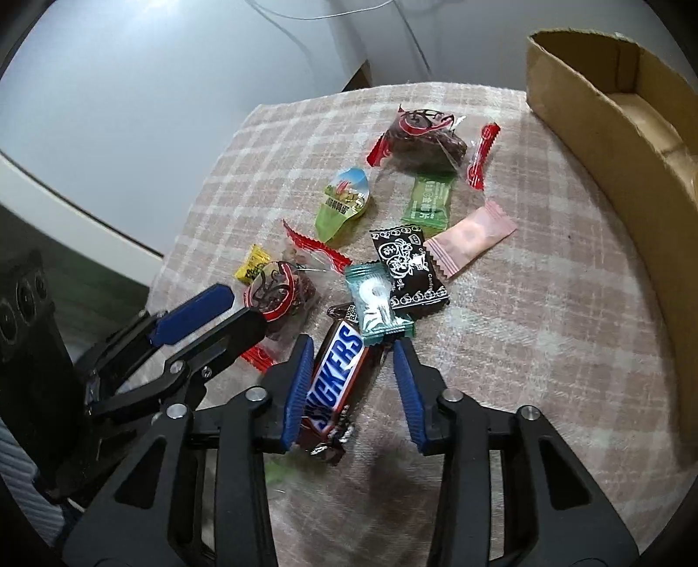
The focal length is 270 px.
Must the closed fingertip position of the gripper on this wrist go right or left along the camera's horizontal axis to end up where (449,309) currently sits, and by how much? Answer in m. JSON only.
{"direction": "right", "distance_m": 0.047}

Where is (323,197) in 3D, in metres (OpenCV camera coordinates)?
(-0.018, -0.052, 0.174)

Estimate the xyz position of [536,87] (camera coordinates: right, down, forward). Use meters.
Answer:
(0.122, -0.123, 0.111)

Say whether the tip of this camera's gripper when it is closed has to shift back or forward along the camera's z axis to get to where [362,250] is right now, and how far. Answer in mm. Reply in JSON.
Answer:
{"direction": "forward", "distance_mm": 26}

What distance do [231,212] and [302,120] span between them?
117 mm

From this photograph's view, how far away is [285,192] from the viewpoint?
204mm

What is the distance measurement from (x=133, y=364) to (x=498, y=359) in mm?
200

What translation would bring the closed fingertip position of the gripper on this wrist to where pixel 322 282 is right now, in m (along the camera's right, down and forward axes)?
(-0.018, -0.032, 0.030)

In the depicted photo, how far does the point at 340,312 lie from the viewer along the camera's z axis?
13.2cm

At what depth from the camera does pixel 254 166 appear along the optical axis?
24.1 cm

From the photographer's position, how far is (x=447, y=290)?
0.127m

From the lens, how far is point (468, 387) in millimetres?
106

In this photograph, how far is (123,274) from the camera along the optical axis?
0.752ft

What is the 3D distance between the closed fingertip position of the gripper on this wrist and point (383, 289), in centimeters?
3.3

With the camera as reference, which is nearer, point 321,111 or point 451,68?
point 321,111

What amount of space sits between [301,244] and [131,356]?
0.127m

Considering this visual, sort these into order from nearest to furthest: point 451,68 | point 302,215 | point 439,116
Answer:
1. point 439,116
2. point 302,215
3. point 451,68

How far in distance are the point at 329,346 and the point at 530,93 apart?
0.210m

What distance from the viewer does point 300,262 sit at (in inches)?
5.89

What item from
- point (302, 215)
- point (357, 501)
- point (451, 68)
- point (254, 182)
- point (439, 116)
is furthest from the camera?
point (451, 68)

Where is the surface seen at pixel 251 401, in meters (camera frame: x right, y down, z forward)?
(-0.030, 0.039, 0.072)

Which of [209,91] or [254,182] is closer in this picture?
[254,182]

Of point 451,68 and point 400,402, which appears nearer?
point 400,402

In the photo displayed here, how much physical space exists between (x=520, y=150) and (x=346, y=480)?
0.216m

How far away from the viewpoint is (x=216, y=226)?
23.2 centimetres

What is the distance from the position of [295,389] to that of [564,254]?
5.45 inches

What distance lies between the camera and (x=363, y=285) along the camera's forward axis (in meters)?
0.134
